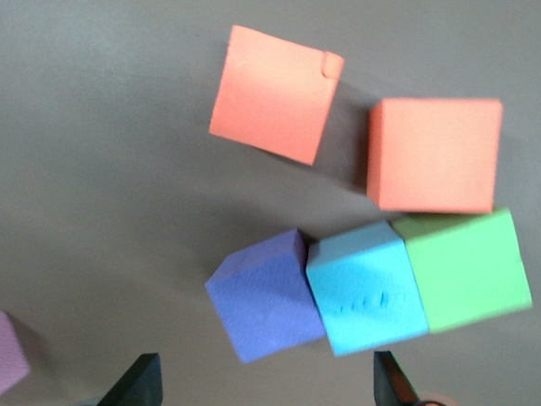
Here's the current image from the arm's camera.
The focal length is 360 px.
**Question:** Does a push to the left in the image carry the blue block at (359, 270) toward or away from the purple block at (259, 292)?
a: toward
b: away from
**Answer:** a

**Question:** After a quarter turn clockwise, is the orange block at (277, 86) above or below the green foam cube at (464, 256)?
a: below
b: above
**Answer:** b

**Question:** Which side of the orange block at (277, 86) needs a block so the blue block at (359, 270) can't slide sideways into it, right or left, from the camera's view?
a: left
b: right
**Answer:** b

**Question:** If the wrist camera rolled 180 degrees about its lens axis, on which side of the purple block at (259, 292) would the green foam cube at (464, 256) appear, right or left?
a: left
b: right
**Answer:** a

